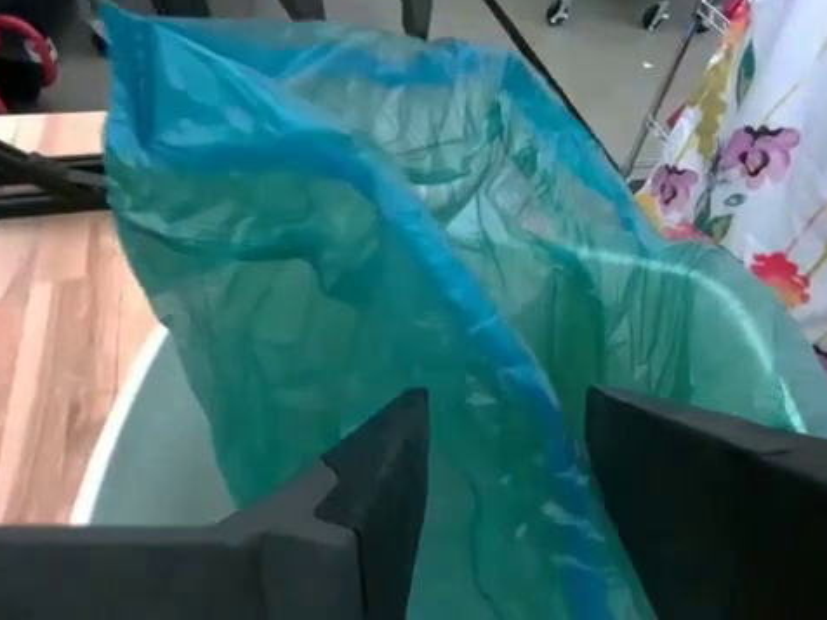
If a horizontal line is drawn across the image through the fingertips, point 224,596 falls below it.
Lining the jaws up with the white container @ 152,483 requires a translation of 10.6 cm left and 5.7 cm down.
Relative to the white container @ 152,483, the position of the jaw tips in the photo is higher.
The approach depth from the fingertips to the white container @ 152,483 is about 4.9 cm.
